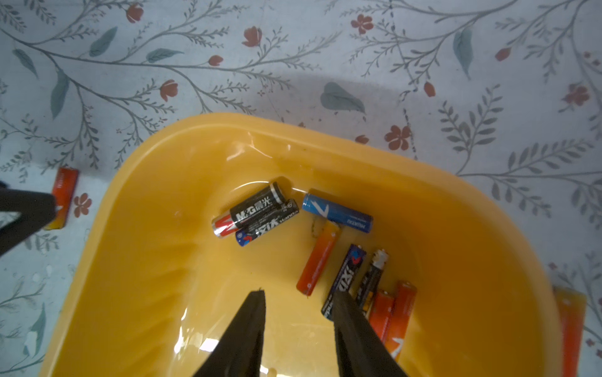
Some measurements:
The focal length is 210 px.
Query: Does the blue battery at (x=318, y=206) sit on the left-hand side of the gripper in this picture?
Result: nope
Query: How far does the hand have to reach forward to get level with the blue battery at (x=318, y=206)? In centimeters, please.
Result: 4.9
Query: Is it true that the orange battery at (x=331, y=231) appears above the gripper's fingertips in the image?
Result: yep
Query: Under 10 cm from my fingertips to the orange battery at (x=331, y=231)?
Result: yep
